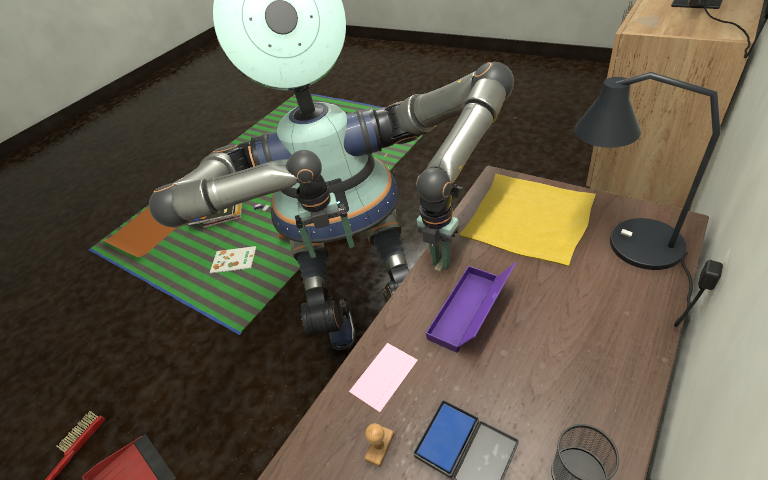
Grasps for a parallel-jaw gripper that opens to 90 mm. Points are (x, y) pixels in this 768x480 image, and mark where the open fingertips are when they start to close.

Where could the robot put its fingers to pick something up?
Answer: [[476, 298], [501, 308]]

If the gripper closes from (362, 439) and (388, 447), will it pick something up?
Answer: Yes

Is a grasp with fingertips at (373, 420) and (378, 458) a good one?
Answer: Yes

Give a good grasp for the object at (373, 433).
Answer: [[362, 445], [390, 432]]

